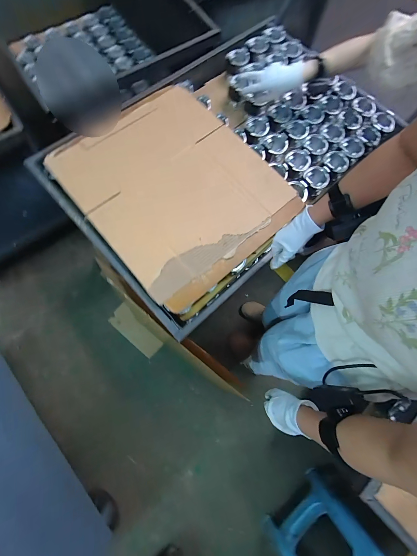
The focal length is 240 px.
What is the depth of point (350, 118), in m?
0.873
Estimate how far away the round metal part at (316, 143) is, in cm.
84.1
